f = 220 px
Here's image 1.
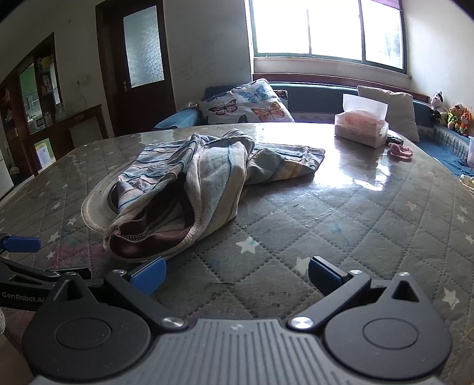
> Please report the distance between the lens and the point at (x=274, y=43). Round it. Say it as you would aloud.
seven feet
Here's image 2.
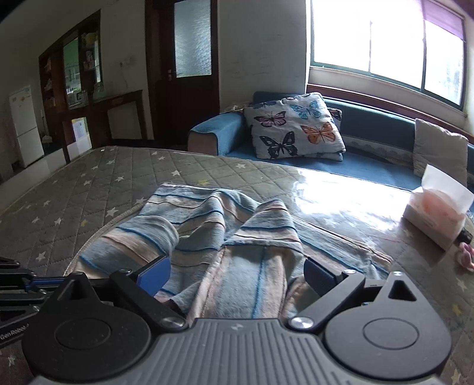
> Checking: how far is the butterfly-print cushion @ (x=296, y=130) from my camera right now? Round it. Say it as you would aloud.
four feet
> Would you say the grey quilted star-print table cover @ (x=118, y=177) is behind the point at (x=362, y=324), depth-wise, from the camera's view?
yep
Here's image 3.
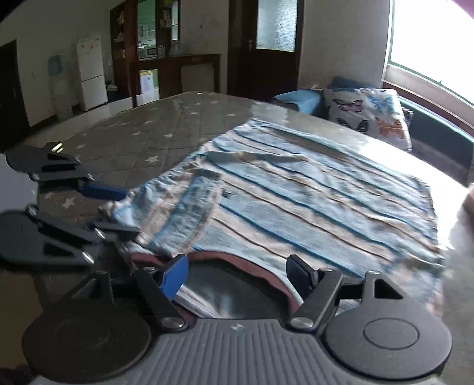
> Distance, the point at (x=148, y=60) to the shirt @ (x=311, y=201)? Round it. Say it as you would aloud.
eight feet
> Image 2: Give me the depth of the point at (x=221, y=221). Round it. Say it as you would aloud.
one foot
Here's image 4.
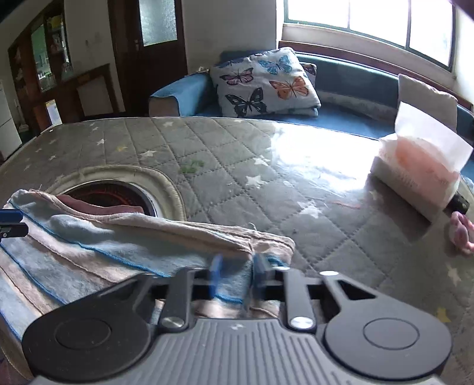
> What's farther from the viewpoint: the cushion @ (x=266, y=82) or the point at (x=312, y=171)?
the cushion @ (x=266, y=82)
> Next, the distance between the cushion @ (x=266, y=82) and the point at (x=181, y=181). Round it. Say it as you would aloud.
four feet
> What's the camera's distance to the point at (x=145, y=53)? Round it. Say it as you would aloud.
six feet
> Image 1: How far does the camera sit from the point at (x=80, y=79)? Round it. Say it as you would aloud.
six feet
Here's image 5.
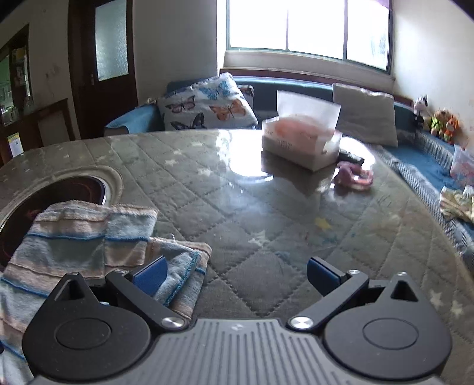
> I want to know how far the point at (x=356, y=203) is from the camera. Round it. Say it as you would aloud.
one foot
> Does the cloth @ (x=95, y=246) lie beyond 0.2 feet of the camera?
yep
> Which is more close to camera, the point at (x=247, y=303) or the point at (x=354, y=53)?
the point at (x=247, y=303)
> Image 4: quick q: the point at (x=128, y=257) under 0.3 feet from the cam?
nope
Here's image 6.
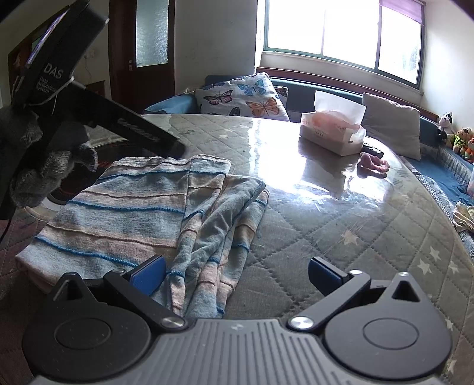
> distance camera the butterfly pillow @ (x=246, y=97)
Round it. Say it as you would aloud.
five feet
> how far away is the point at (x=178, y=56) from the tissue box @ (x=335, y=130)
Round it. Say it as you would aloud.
seven feet
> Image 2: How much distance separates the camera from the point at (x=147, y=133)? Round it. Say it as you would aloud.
eight feet
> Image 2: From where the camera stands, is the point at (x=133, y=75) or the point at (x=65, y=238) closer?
the point at (x=65, y=238)
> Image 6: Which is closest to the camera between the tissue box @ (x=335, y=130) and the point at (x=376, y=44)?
the tissue box @ (x=335, y=130)
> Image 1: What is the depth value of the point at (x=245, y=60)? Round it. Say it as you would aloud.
six feet
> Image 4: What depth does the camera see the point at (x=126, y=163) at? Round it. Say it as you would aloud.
one foot
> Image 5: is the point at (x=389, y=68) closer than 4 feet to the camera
nope
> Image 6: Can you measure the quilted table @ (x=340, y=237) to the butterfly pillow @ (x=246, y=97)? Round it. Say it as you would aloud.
five feet
